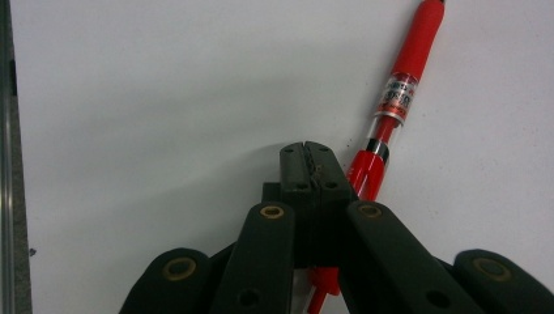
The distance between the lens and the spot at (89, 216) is 112 mm.
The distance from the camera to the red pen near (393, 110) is 112 mm.
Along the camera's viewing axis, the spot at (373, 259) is 58 mm out.
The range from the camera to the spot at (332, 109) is 119 mm.
